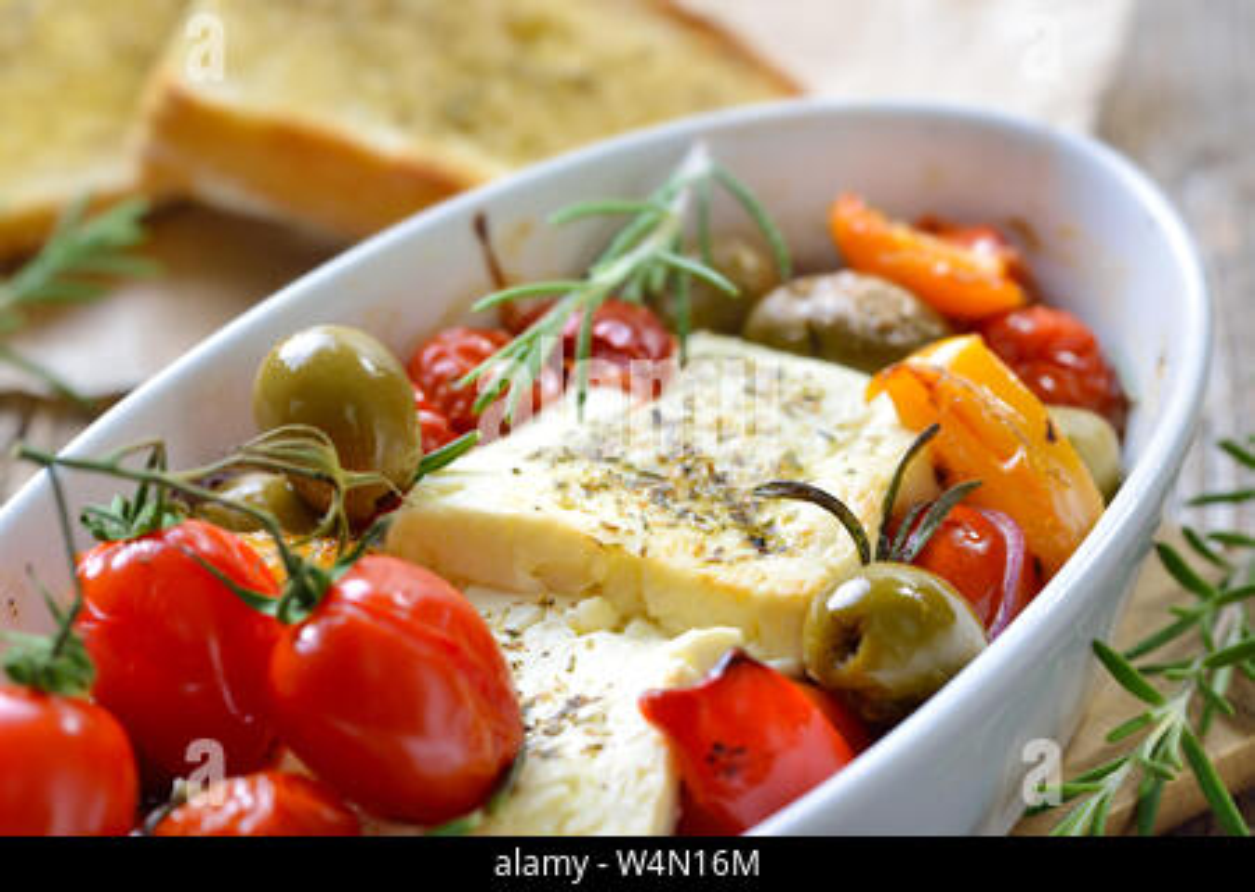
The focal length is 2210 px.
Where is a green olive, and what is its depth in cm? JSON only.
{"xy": [846, 319], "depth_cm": 35.9}
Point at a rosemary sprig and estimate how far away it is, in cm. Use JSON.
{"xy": [623, 274], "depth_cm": 34.9}
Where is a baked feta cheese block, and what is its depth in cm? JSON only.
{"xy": [673, 497], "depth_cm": 31.3}
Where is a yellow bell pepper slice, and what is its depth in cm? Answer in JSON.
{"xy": [997, 441], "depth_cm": 31.6}
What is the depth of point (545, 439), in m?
0.33
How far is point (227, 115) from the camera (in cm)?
46.4
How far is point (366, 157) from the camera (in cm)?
45.9
